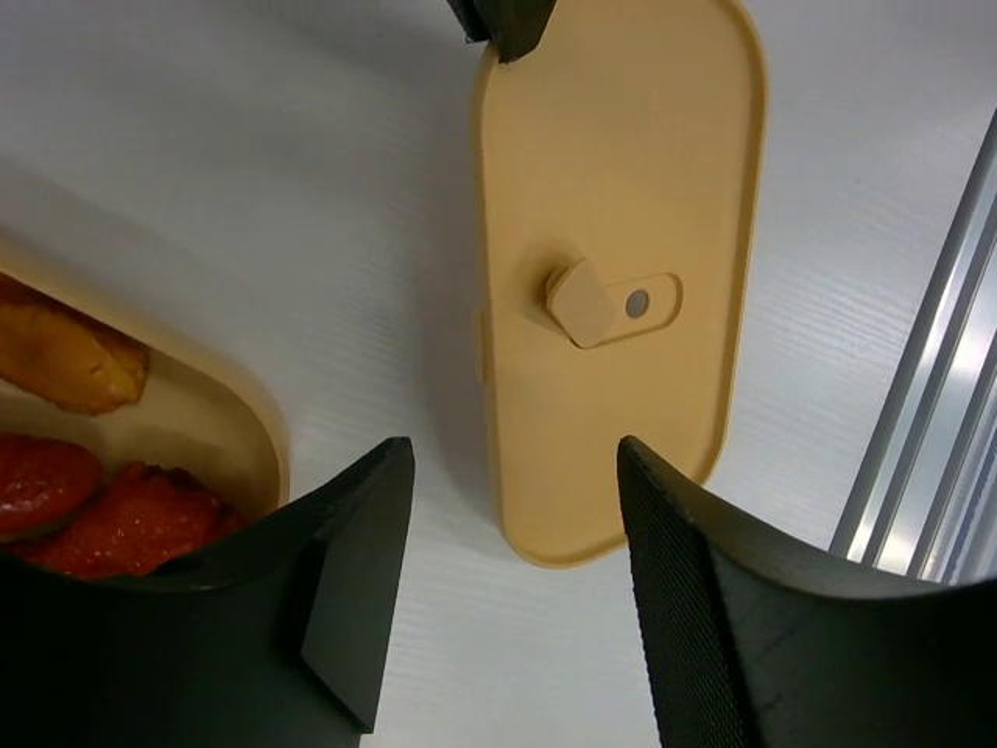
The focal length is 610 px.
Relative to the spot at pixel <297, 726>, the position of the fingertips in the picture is higher.
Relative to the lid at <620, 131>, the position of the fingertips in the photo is lower.
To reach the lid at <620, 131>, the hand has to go right.
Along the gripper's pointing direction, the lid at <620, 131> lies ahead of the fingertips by 8 centimeters.
